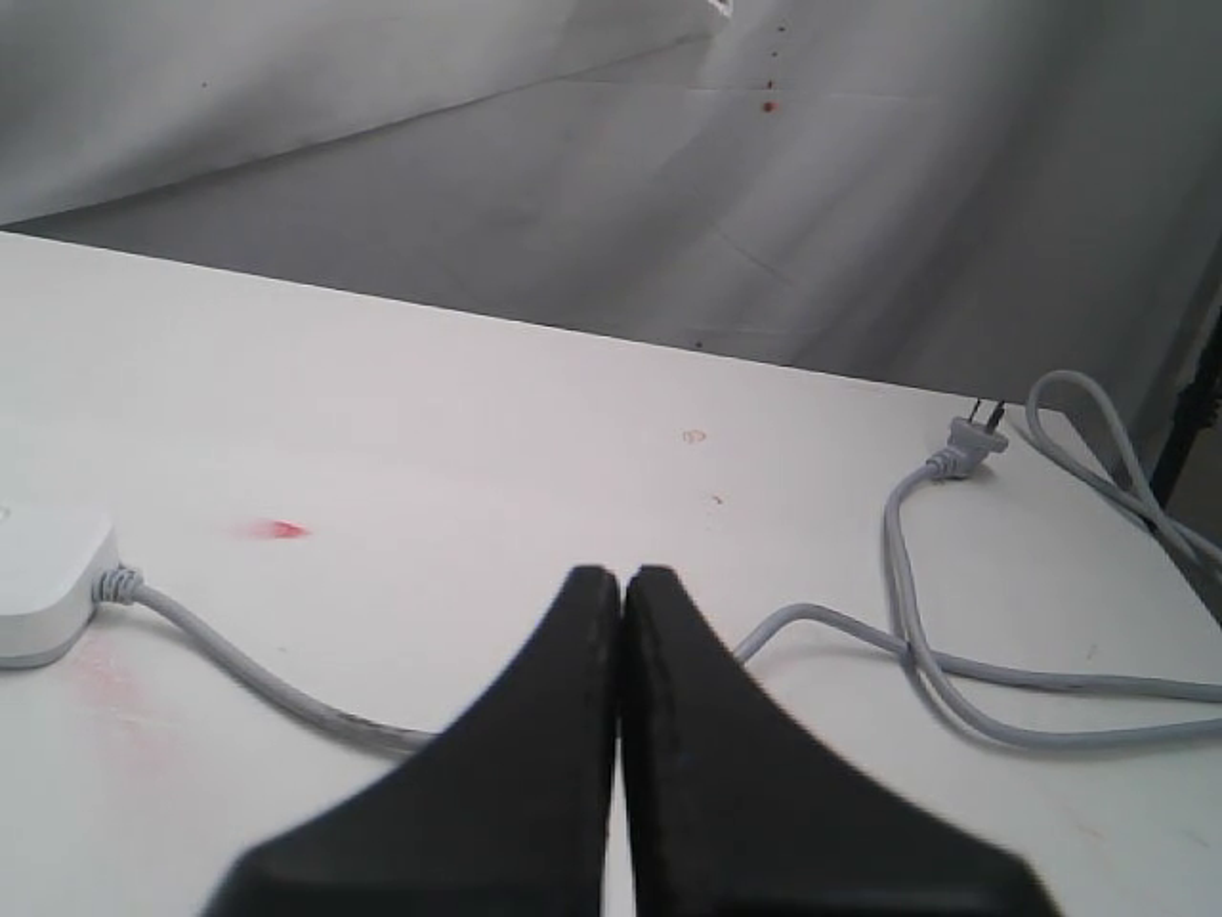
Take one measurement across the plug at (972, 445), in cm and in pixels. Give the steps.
True size ~ 3.6 cm
Endpoints: (953, 418), (984, 462)
Apparent size = sqrt((984 - 953)**2 + (462 - 418)**2) = 54 px
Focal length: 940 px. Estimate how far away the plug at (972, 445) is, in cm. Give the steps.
Depth = focal length * true size / apparent size = 940 * 3.6 / 54 = 62.7 cm
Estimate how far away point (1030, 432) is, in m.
0.675
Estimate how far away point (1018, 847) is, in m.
0.351
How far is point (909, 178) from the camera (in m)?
0.963
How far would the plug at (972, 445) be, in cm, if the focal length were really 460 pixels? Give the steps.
Depth = focal length * true size / apparent size = 460 * 3.6 / 54 = 30.7 cm
